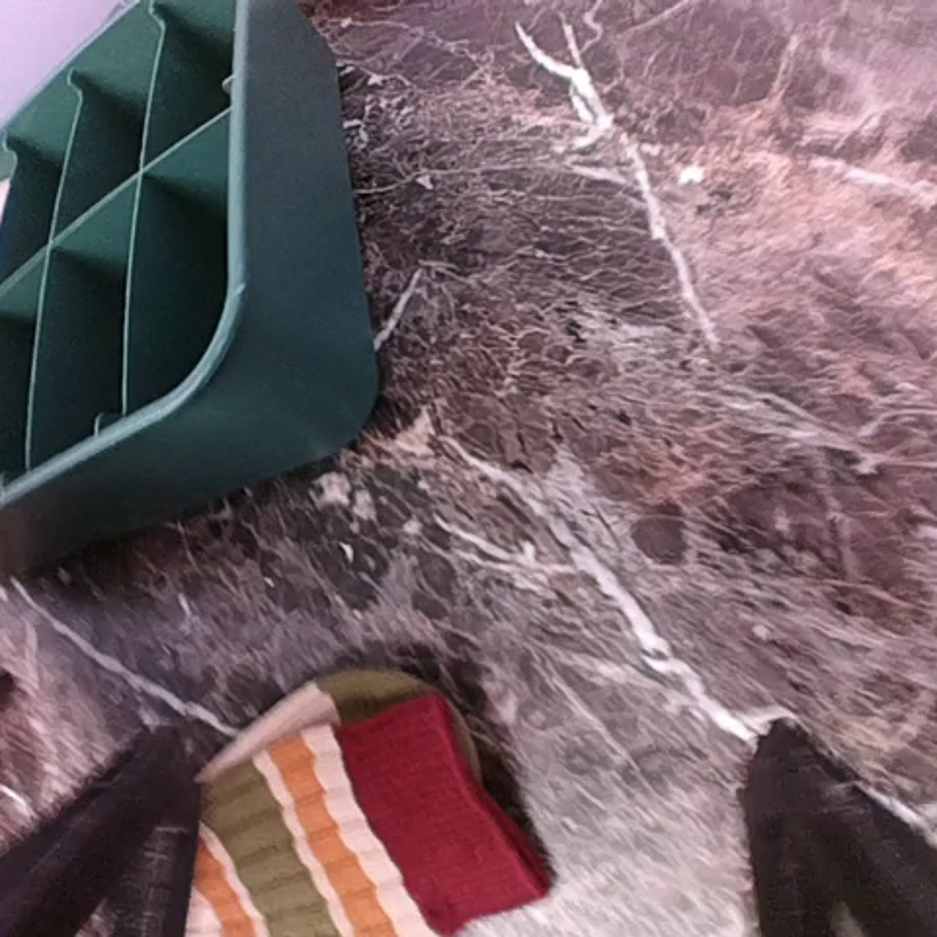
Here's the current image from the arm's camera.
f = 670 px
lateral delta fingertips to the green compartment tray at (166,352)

left 101 millimeters

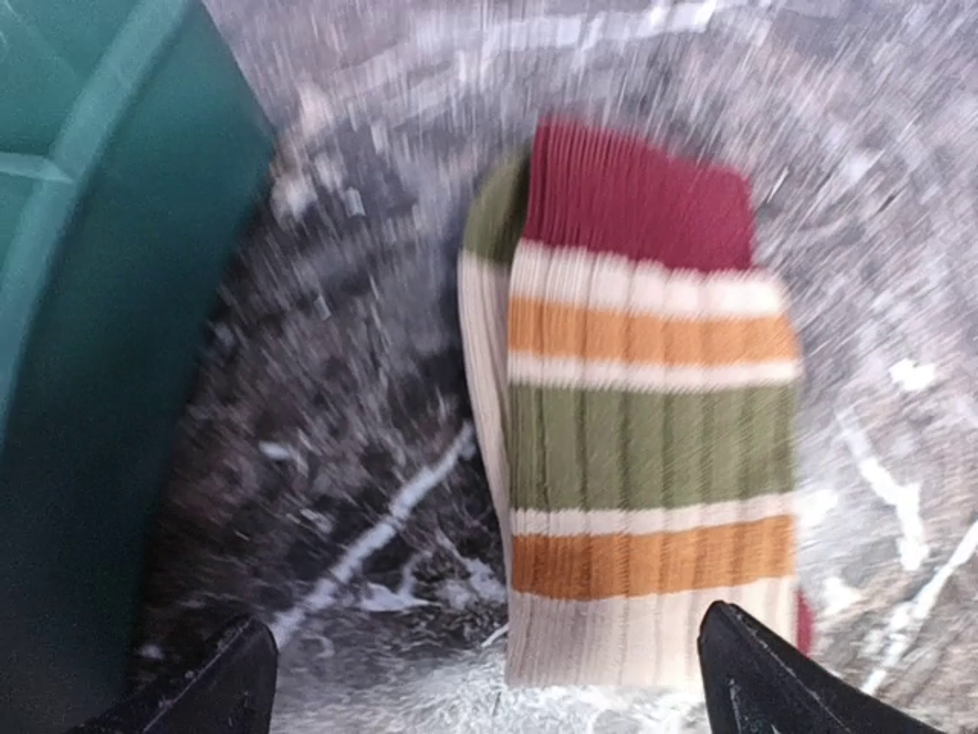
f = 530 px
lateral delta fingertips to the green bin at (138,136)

left 76 millimeters

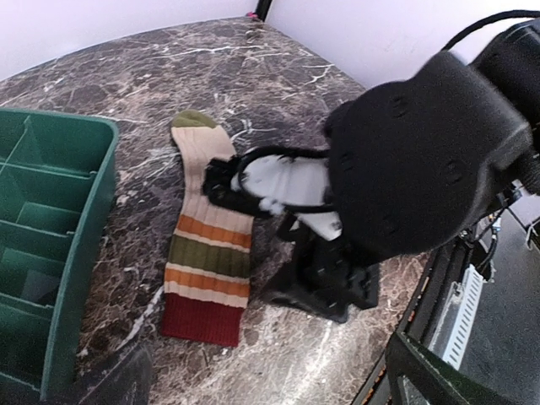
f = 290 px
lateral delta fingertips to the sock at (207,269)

left 59 millimeters

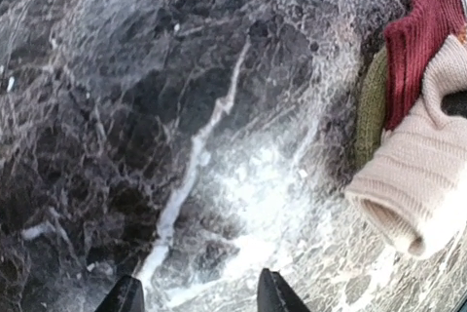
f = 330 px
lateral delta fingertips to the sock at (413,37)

right 74 millimeters

